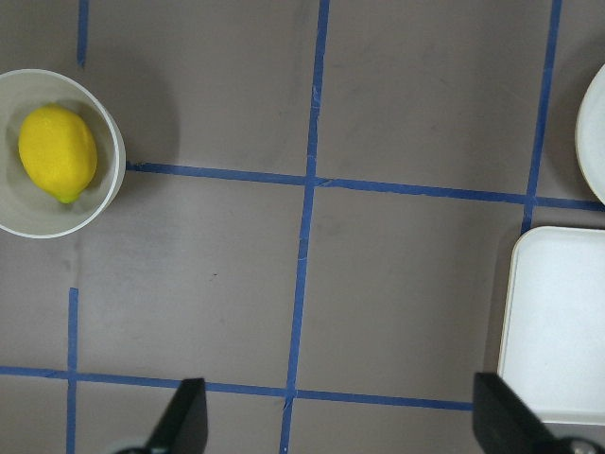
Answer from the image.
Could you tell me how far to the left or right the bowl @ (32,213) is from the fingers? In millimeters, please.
left by 283

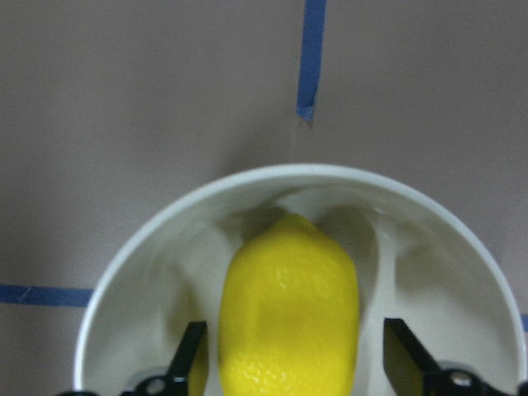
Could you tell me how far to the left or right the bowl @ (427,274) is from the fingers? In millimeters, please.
right by 58

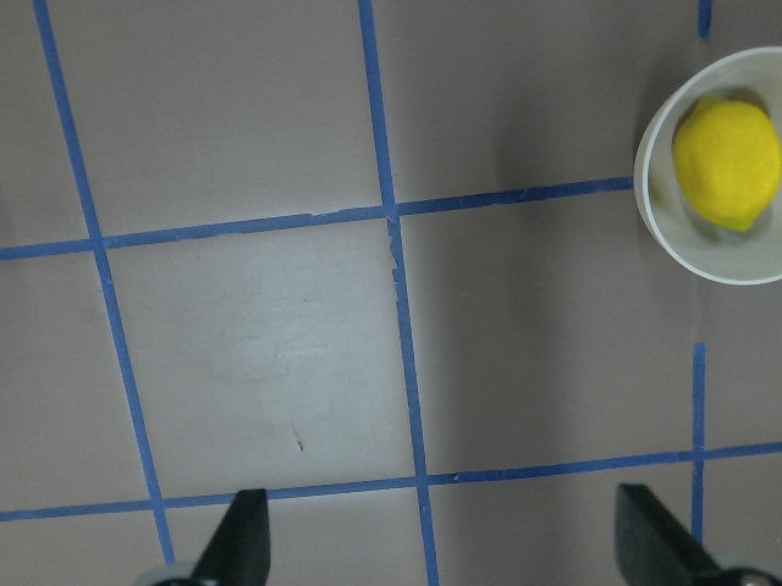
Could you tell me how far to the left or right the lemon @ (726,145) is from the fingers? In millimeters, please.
right by 207

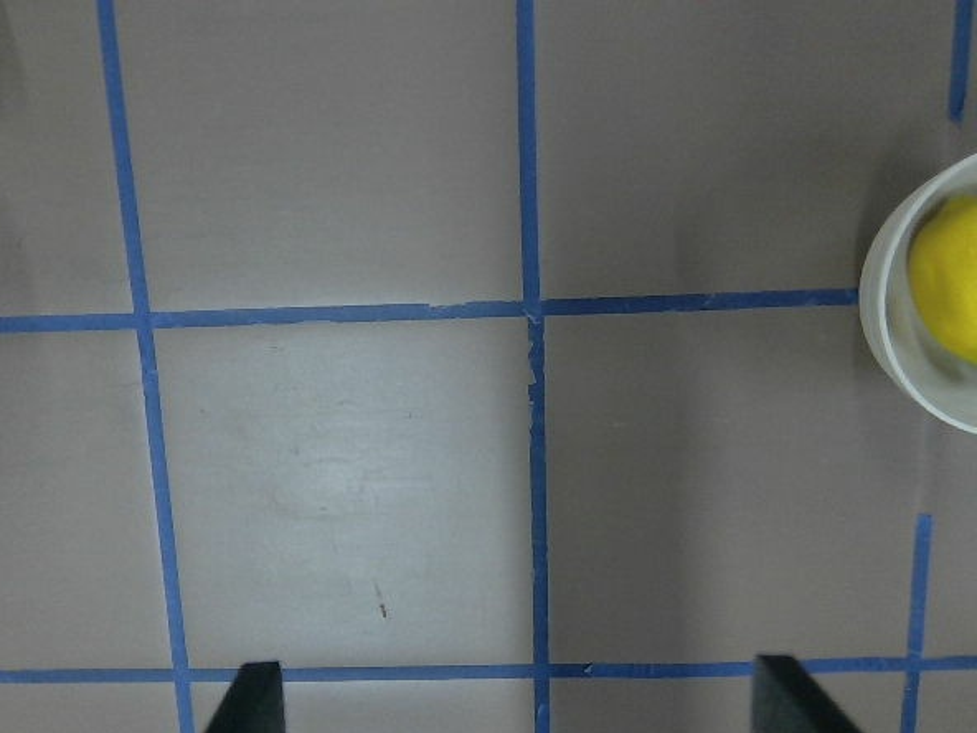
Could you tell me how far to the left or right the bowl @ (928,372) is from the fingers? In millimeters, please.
right by 270

